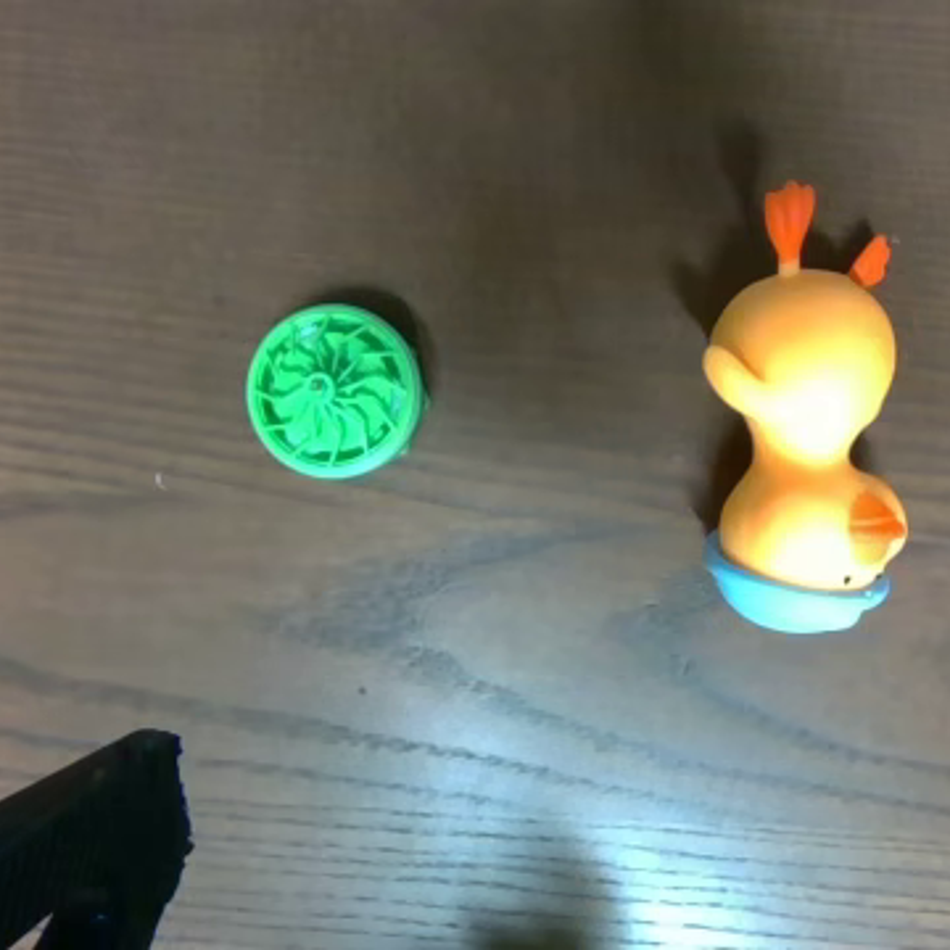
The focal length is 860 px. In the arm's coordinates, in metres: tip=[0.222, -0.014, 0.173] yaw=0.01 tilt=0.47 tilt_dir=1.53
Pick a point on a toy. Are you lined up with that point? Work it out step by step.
Toy: pixel (800, 357)
Spot straight below the gripper: (566, 585)
Error right in the picture ≈ 0.064 m
Error up in the picture ≈ 0.068 m
Picture right, in the arm's axes = (cos(yaw), sin(yaw)) = (cos(0.01), sin(0.01)) = (1.000, 0.010)
Picture up, in the arm's axes = (-sin(yaw), cos(yaw)) = (-0.010, 1.000)
Move = error right * picture right + error up * picture up = 0.064 * (1.000, 0.010) + 0.068 * (-0.010, 1.000) = (0.063, 0.069) m
New position = tip + move = (0.222, -0.014) + (0.063, 0.069) = (0.285, 0.055) m
Distance to move = sqrt(0.063^2 + 0.069^2) = 0.093 m
Lined up (within 0.02 m)? 0.093 >= 0.02, so no
